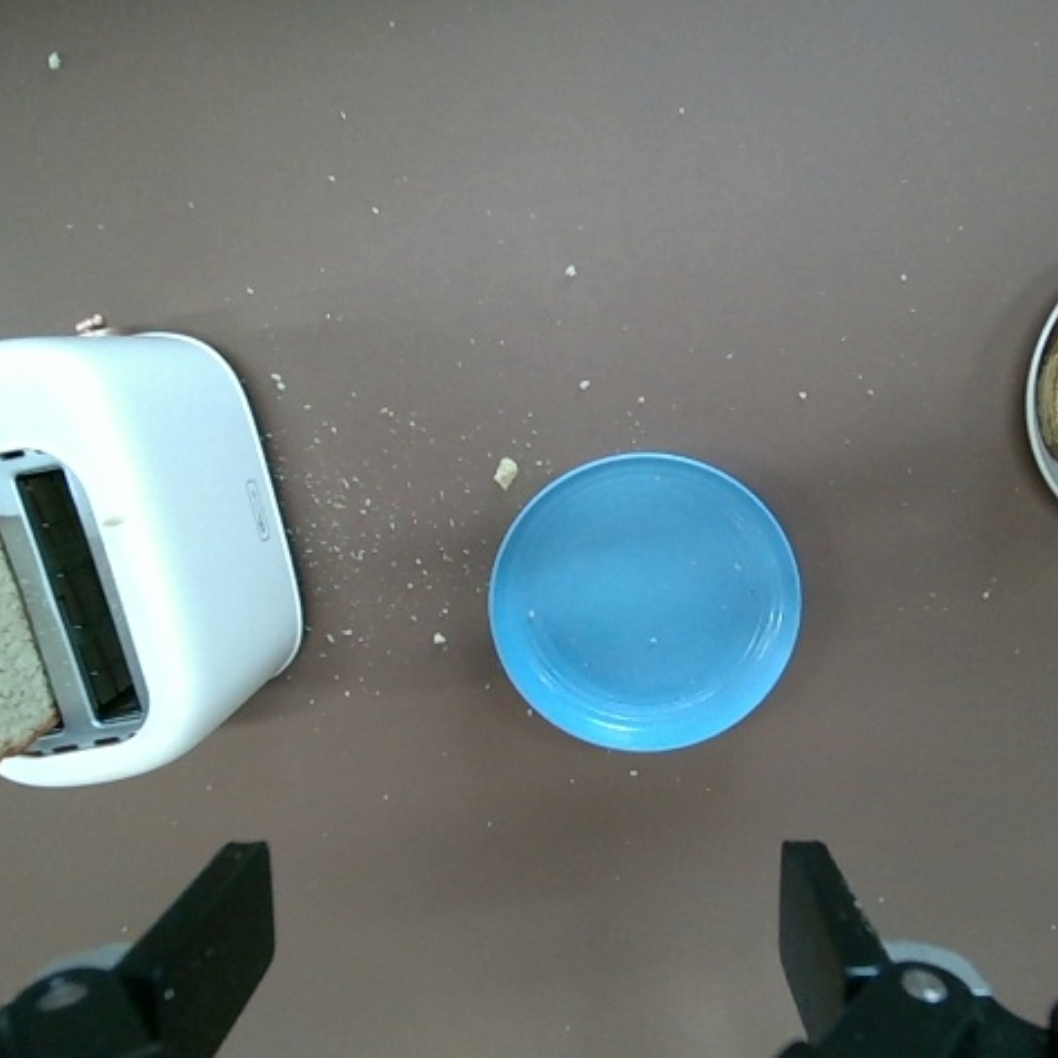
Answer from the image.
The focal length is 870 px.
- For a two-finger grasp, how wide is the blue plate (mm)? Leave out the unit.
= 196
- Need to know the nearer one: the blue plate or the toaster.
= toaster
